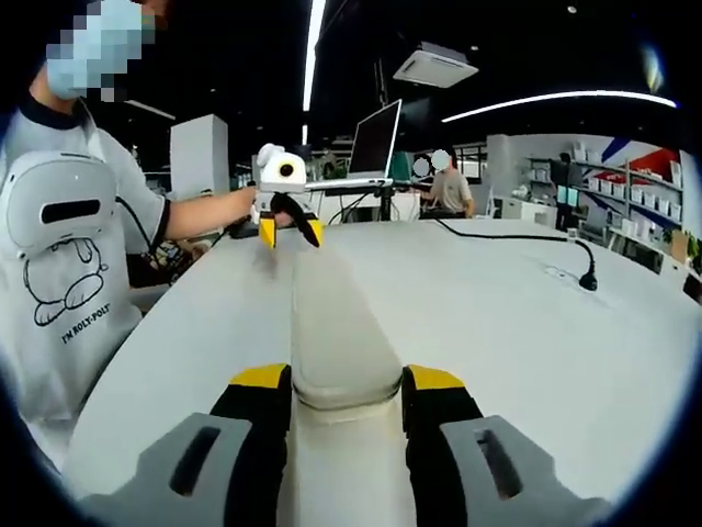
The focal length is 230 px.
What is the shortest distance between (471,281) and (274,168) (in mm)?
331

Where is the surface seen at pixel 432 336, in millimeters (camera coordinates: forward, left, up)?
(175, -70, -61)

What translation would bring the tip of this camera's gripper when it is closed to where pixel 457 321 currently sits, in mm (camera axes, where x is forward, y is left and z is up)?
(65, -90, 1)

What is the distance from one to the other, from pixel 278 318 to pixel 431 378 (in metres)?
0.157

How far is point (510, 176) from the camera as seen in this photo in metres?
3.927

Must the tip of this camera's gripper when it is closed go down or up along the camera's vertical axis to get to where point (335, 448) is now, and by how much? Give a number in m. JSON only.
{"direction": "down", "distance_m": 0.038}

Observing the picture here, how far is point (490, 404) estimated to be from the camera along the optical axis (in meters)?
0.102

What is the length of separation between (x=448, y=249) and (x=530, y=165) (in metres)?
5.170

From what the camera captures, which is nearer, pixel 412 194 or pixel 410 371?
pixel 410 371

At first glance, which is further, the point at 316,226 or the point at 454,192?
the point at 454,192

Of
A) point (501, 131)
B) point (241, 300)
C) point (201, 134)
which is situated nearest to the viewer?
point (241, 300)

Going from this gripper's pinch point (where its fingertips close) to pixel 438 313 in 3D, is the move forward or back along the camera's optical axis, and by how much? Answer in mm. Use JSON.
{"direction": "forward", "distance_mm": 79}

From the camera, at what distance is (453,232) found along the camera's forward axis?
1.733ft

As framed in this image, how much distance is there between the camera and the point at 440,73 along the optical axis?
6.926ft

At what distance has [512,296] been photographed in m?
0.223

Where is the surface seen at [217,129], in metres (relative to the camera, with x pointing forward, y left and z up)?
(3.598, 2.654, 2.727)

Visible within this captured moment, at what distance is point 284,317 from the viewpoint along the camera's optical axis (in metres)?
0.208

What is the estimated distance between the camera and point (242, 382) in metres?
0.081

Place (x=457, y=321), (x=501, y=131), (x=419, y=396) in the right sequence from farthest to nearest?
(x=501, y=131)
(x=457, y=321)
(x=419, y=396)

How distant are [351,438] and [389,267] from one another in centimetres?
25.3

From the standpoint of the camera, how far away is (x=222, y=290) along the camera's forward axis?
261 millimetres

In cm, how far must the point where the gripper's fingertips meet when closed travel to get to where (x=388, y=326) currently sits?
6.9

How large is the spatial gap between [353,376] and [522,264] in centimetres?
37.9

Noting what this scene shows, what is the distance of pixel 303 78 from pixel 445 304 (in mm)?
4018

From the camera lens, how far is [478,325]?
182 mm

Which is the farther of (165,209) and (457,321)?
(165,209)

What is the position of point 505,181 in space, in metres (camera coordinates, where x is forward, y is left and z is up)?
(4.064, -3.496, 1.805)
